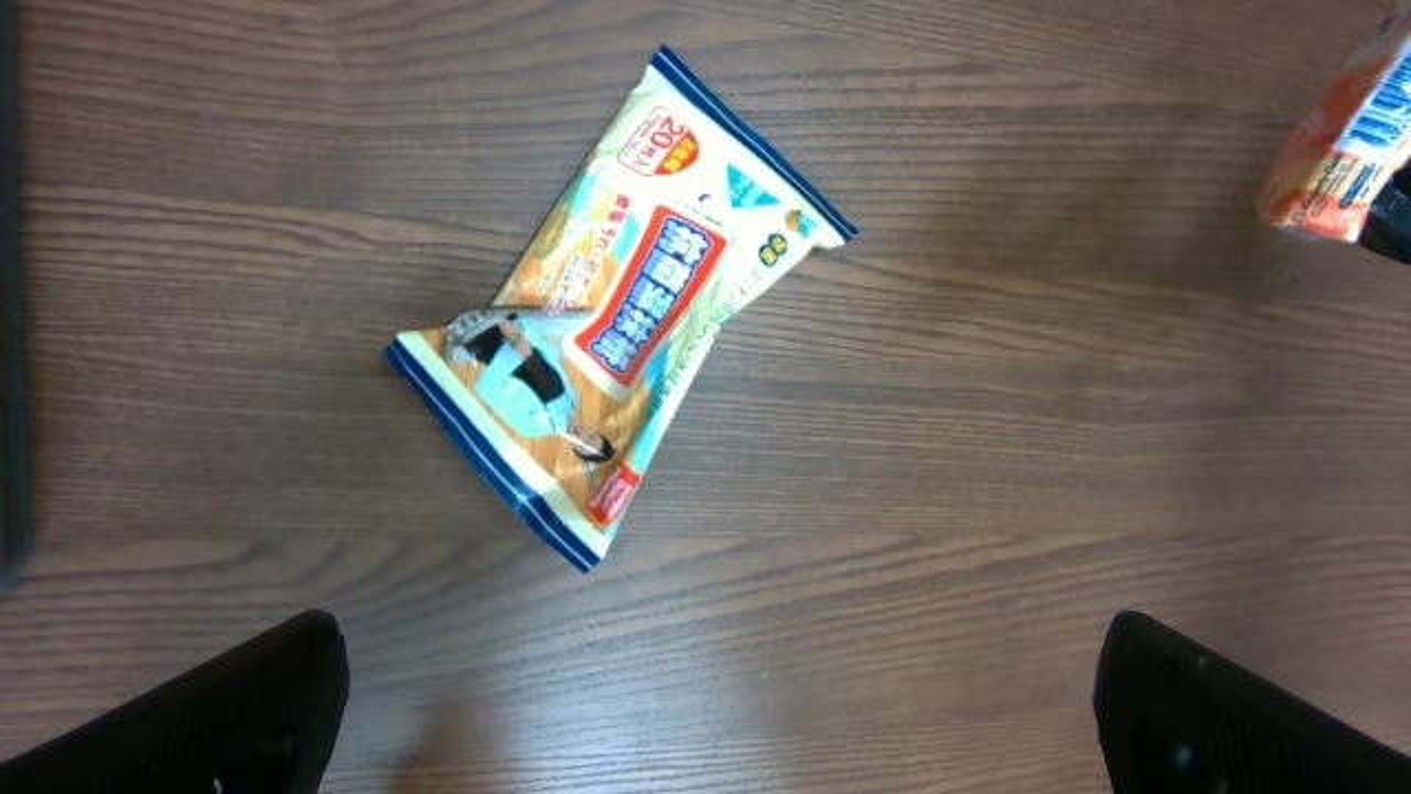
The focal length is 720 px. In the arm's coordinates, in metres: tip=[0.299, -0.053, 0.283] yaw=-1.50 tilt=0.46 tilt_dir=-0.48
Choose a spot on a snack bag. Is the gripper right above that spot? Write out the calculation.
Snack bag: pixel (552, 376)
Where the gripper would land: (572, 438)
Offset right in the image ≈ -0.009 m
Offset up in the image ≈ 0.028 m
Image right, in the arm's axes = (cos(yaw), sin(yaw)) = (cos(-1.50), sin(-1.50)) = (0.071, -0.997)
Image up, in the arm's axes = (-sin(yaw), cos(yaw)) = (0.997, 0.071)
Move = offset right × image right + offset up × image up = -0.009 × (0.071, -0.997) + 0.028 × (0.997, 0.071) = (0.027, 0.011) m
Goal = tip + move = (0.299, -0.053) + (0.027, 0.011) = (0.326, -0.042) m
Distance to move = √(0.027² + 0.011²) = 0.029 m
Lined up (within 0.02 m)? 0.029 ≥ 0.02, so no
